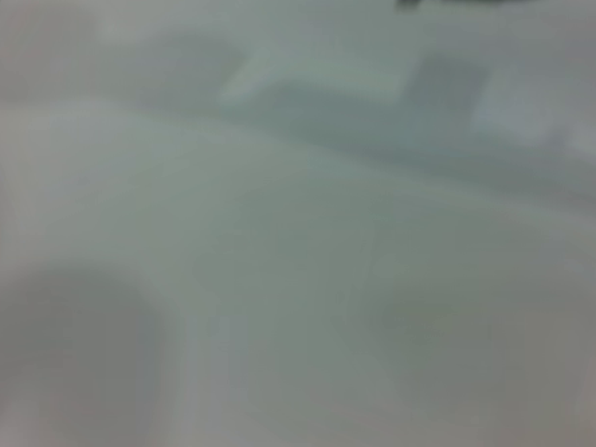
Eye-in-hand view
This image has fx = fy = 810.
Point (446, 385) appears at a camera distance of 34.8 centimeters.
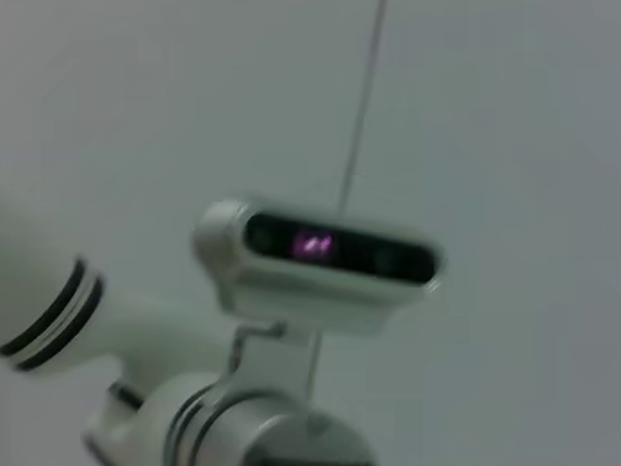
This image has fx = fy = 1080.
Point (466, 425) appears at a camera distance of 76.8 centimeters.
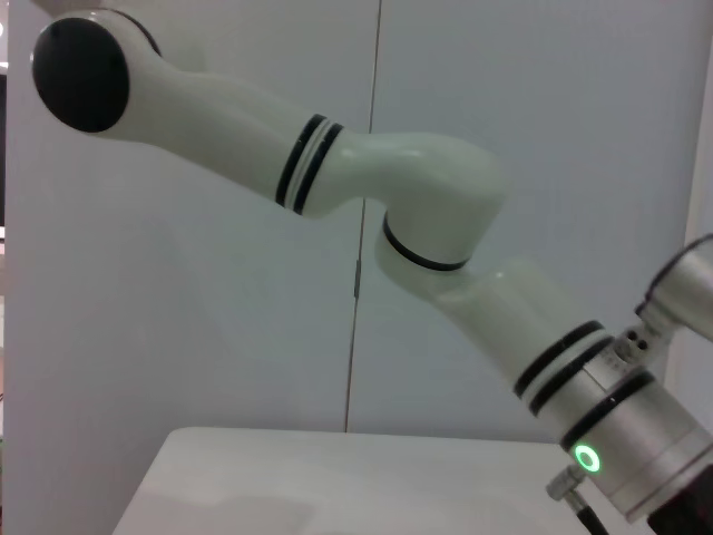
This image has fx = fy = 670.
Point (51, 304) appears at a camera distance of 73.7 centimeters.
